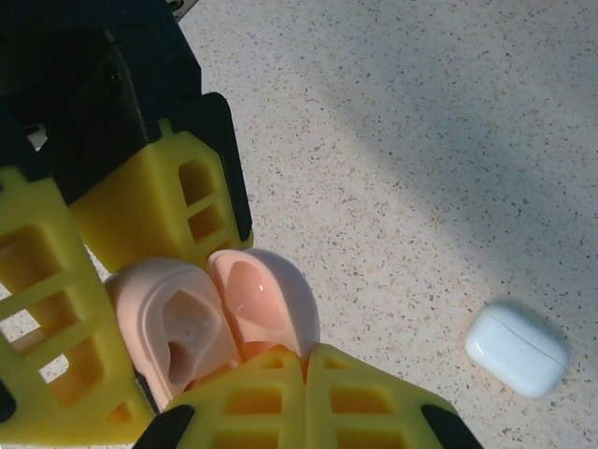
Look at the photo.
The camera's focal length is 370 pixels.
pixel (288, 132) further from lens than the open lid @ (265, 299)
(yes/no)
yes
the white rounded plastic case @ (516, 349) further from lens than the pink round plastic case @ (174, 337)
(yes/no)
yes
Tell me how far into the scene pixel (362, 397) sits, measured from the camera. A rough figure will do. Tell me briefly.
The depth of pixel (362, 397) is 7 centimeters.
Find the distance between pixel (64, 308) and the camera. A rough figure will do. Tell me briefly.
Pixel (64, 308) lies at roughly 6 centimeters from the camera.
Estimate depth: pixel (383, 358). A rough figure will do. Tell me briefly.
The distance from the camera to pixel (383, 358) is 27 centimeters.
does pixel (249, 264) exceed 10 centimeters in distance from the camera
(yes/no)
no
